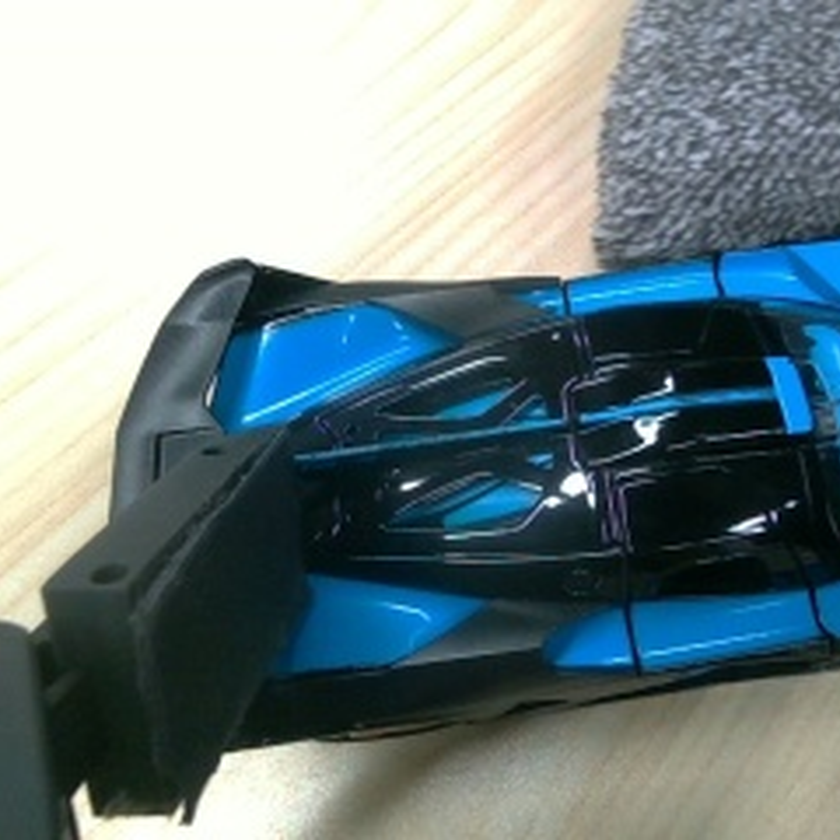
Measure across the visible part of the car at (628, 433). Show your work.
True size ~ 5.6 cm
Endpoints: (617, 272), (646, 695)
Size in the image = sqrt((646 - 617)**2 + (695 - 272)**2) = 424 px
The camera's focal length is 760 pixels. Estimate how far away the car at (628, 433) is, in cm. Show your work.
Depth = focal length * true size / size in the image = 760 * 5.6 / 424 = 10.0 cm
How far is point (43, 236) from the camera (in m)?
0.160
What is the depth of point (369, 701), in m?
0.084
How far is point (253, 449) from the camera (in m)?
0.083
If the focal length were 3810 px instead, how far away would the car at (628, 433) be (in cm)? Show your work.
Depth = focal length * true size / size in the image = 3810 * 5.6 / 424 = 50.3 cm
